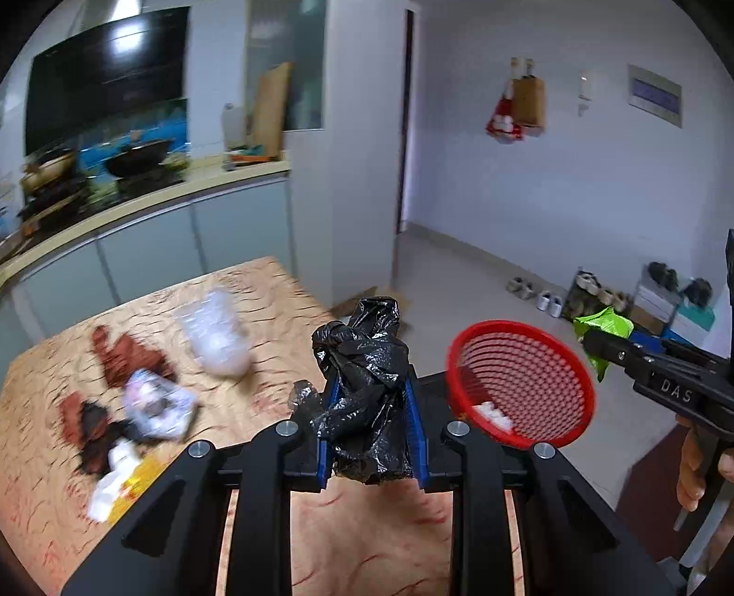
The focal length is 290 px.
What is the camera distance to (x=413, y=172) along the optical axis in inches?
88.54

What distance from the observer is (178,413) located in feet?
0.685

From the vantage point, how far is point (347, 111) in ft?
2.452

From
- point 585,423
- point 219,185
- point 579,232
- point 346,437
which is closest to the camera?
point 346,437

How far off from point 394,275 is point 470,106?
1358mm

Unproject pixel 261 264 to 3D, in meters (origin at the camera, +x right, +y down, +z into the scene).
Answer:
(-0.189, -0.060, 0.489)

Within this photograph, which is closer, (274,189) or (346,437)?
(346,437)

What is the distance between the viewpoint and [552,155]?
1.358 m

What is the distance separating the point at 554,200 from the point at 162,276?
2.091 metres

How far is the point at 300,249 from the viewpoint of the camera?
113.5cm

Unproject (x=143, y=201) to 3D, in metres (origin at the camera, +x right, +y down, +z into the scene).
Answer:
(-0.707, -0.312, 0.671)

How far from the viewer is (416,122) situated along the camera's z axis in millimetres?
1996

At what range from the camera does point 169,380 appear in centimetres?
26.0

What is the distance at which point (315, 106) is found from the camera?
75.9 cm

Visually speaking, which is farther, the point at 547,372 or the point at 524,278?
the point at 524,278

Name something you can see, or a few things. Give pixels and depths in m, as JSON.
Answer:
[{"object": "wooden cutting board", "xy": [271, 109], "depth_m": 0.884}]

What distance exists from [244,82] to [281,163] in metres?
0.710

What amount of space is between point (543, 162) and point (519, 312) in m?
0.981
